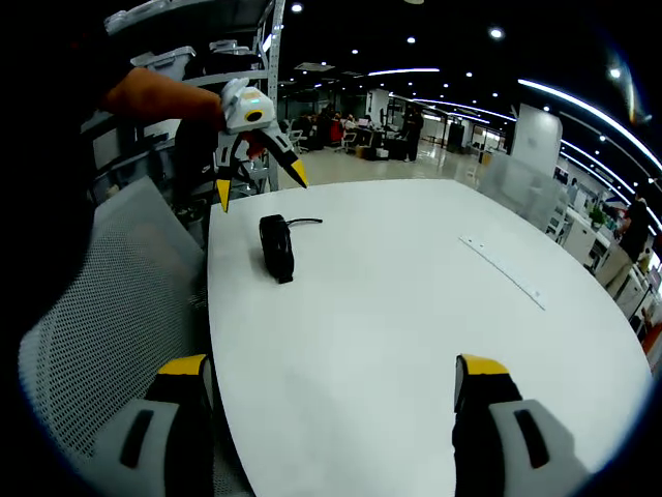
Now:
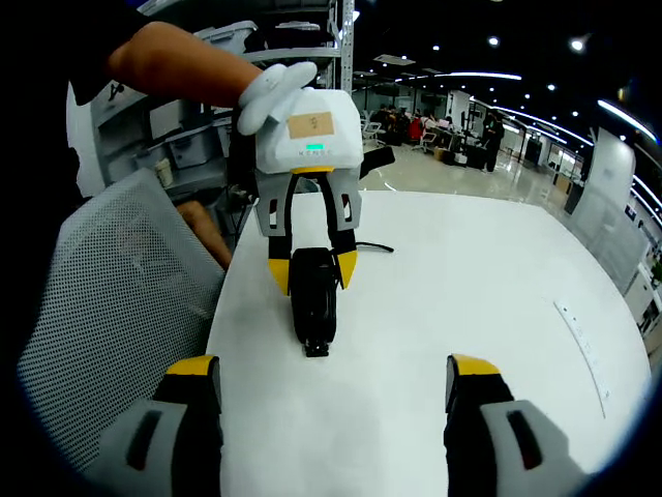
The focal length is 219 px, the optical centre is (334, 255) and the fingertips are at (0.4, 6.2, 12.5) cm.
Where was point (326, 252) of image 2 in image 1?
[280, 216]
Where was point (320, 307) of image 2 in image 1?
[283, 244]
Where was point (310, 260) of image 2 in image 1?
[272, 222]
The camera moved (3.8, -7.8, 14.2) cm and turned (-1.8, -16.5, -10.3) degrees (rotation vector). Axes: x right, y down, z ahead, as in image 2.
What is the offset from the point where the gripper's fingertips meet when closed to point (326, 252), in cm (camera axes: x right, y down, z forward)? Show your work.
In image 1: (280, 216)
Lens distortion: small
Corrected for the turn = (280, 216) rotated by (1.8, 16.5, 10.3) degrees = (352, 207)
Disparity in y = 207 − 252 = -45 px
Pixels from centre = 207 − 255 = -48 px
Depth = (focal length × move down − pixels from centre × move ahead) / disparity = (219 × (-7.8) − (-48) × 14.2) / (-45) = (-1708.2 − (-681.6)) / (-45) = -1026.6 / (-45) = 22.8 cm
Right of the camera = (x − centre x) × depth / focal length = (326 − 334) × 22.8 / 219 = -0.8 cm
Down from the camera = (y − centre y) × depth / focal length = (252 − 255) × 22.8 / 219 = -0.3 cm
From the fingertips = (right, down, depth) − fingertips = (-0.8, -0.3, 22.8) − (0.4, 6.2, 12.5) = (-1.2, -6.5, 10.3) cm
Between the fingers? no
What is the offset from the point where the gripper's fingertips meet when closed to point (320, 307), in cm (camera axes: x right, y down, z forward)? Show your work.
In image 1: (283, 244)
Lens distortion: small
Corrected for the turn = (283, 244) rotated by (1.8, 16.5, 10.3) degrees = (350, 234)
Disparity in y = 234 − 307 = -73 px
Pixels from centre = 234 − 255 = -21 px
Depth = (focal length × move down − pixels from centre × move ahead) / disparity = (219 × (-7.8) − (-21) × 14.2) / (-73) = (-1708.2 − (-298.2)) / (-73) = -1410 / (-73) = 19.3 cm
Right of the camera = (x − centre x) × depth / focal length = (320 − 334) × 19.3 / 219 = -1.2 cm
Down from the camera = (y − centre y) × depth / focal length = (307 − 255) × 19.3 / 219 = 4.6 cm
From the fingertips = (right, down, depth) − fingertips = (-1.2, 4.6, 19.3) − (0.4, 6.2, 12.5) = (-1.6, -1.6, 6.8) cm
Between the fingers? no
